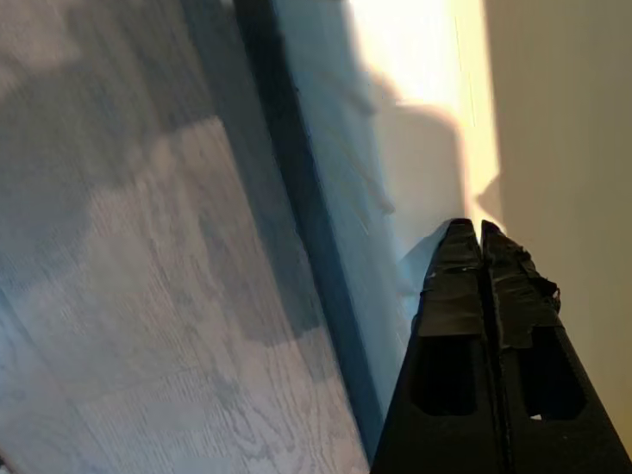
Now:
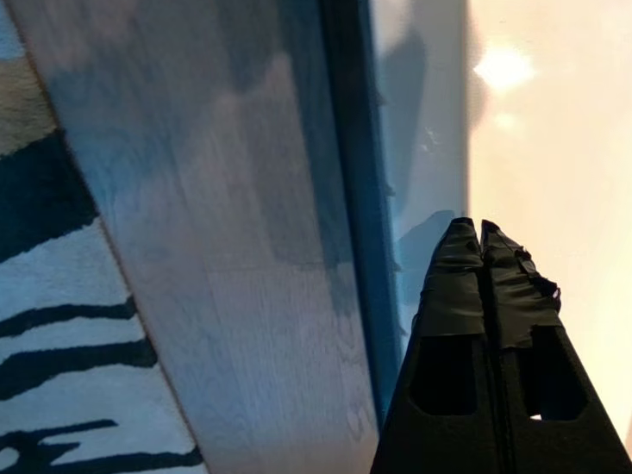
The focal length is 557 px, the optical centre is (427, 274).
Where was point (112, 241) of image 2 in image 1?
out of view
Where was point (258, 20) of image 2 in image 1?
[63, 142]
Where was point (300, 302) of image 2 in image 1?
[186, 411]
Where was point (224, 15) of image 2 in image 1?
[24, 145]
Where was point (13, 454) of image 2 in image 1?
out of view
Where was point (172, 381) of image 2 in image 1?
out of view
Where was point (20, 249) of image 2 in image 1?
out of view
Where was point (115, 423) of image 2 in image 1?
out of view
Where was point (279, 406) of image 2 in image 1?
out of view
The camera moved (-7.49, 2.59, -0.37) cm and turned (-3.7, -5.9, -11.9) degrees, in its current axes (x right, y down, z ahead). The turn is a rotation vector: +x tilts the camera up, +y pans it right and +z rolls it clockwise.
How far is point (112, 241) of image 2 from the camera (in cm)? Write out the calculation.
In image 1: out of view, so can't triangulate
Depth by eye: about 56.3 cm
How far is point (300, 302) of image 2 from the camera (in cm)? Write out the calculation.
In image 1: (186, 411)
Lens distortion: small
Corrected for the turn = (186, 411) rotated by (3.7, 5.9, 11.9) degrees = (235, 325)
Parallax in x = 235 - 300 = -65 px
Pixels from centre = 235 - 427 = -192 px
Depth = (focal length * move right - pixels from centre * move ahead) / parallax = (557 * (-7.49) - (-192) * (-0.37)) / (-65) = (-4171.93 - 71.04) / (-65) = -4242.97 / (-65) = 65.3 cm
